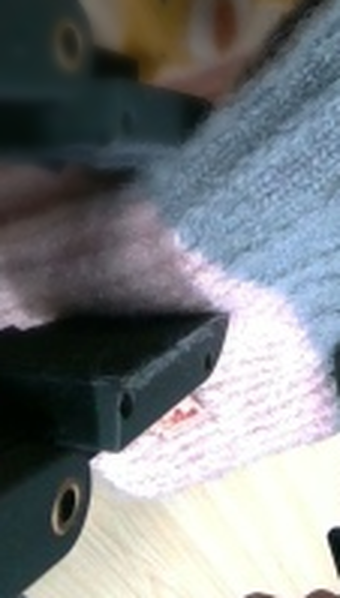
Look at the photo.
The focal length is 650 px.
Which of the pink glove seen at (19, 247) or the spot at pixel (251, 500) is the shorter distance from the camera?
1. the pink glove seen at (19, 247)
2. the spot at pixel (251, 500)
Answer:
1.
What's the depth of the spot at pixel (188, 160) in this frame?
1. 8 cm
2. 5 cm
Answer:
1.
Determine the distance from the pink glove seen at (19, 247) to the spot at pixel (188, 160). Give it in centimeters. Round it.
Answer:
3 cm
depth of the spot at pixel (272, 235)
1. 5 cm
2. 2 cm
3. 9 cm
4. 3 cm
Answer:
3.
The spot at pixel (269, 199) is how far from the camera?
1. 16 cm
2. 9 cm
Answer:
2.
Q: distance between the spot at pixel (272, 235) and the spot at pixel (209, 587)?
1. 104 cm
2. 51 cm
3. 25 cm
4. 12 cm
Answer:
2.
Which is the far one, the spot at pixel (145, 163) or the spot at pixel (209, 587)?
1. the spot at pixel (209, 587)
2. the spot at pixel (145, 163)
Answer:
1.
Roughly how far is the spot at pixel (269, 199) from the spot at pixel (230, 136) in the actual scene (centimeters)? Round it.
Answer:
1 cm
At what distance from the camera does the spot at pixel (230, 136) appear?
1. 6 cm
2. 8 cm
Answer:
2.
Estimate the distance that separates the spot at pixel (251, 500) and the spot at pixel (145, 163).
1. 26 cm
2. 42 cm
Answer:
2.
